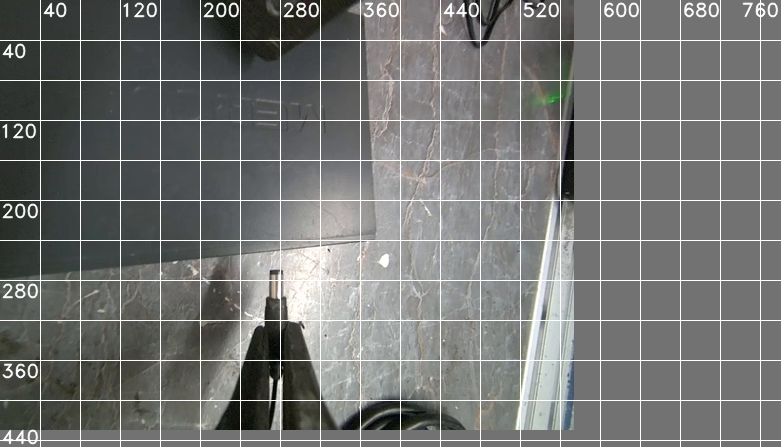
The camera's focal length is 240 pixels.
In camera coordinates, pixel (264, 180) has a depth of 10 centimetres.
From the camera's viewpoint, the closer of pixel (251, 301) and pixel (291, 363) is pixel (291, 363).
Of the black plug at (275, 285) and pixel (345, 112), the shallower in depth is the black plug at (275, 285).
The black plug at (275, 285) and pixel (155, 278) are 5 centimetres apart.
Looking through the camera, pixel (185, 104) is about 9 centimetres away.
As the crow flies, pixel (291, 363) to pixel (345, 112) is 10 centimetres.
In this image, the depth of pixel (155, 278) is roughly 11 centimetres.
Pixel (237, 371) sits 12 centimetres from the camera.
